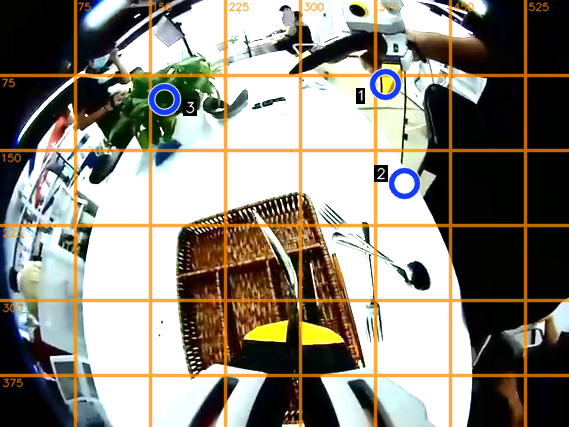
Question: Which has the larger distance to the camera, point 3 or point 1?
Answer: Point 3.

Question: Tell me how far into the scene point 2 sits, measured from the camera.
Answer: Approximately 34.2cm.

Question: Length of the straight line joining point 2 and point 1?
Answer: Approximately 26.6cm.

